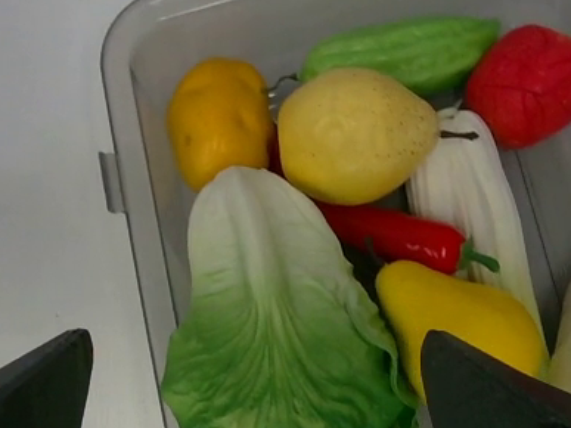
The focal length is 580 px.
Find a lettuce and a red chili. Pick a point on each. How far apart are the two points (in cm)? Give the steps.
Lettuce: pixel (285, 340), depth ~ 27.8 cm
Red chili: pixel (397, 236), depth ~ 32.2 cm
Gap across the image ~ 8.3 cm
Depth gap = 32.2 - 27.8 = 4.4 cm
Distance = sqrt(gap across the image**2 + depth gap**2) = sqrt(8.3**2 + 4.4**2) = 9.4 cm
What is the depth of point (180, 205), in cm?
34.7
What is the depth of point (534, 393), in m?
0.10
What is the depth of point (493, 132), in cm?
34.0
